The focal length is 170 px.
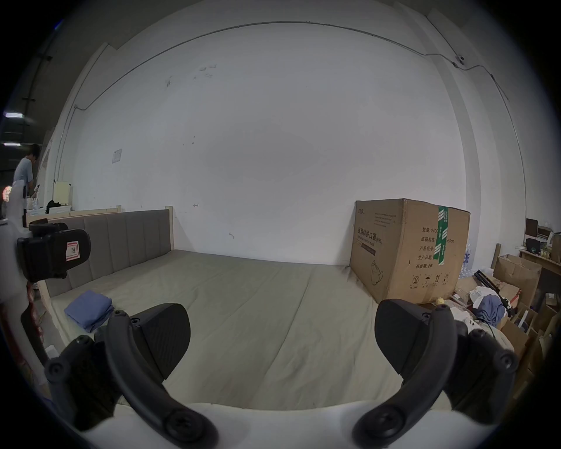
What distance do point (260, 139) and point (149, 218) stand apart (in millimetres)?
1039

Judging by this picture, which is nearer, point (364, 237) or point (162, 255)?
point (364, 237)

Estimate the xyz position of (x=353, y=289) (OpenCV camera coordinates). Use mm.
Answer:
(397, 350, 804)

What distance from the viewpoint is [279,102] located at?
1.121 m

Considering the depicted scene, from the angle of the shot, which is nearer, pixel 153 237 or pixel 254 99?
pixel 153 237

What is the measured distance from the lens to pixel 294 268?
1.095 meters

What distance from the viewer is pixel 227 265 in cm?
106.3

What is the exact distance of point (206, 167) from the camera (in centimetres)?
122.3

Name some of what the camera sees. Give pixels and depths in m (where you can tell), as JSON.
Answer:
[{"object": "folded blue garment", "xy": [88, 307]}, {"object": "bed", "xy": [266, 307], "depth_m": 0.624}]

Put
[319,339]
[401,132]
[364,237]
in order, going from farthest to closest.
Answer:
[401,132], [364,237], [319,339]

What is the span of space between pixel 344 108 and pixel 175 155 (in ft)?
4.960

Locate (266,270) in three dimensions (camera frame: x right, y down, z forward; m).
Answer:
(-0.086, 0.293, 1.032)

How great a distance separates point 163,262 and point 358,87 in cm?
212.8

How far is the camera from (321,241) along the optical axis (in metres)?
1.218

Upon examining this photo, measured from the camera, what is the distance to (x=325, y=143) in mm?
1134

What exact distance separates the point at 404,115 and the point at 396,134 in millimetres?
287

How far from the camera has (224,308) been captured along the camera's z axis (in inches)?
23.23

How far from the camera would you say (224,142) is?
119.0cm
